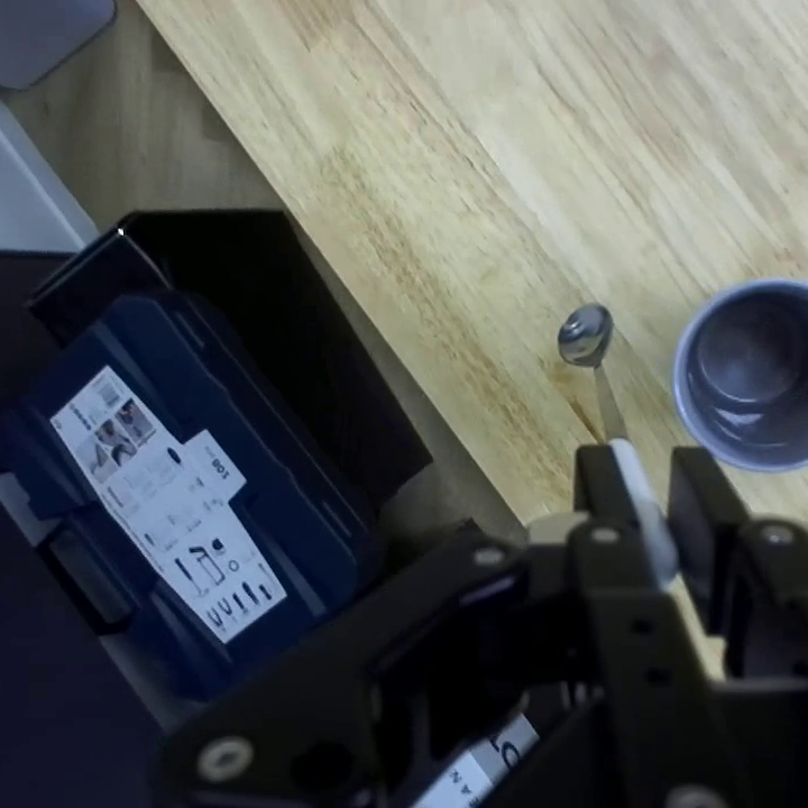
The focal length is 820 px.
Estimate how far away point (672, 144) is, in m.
0.47
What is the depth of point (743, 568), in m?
0.12
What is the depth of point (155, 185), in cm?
131.7
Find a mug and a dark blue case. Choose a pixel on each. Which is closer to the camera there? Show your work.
Mug: at (772, 374), depth ≈ 45.2 cm
Dark blue case: at (164, 340), depth ≈ 79.7 cm
Depths: 45.2 < 79.7
Closer: mug
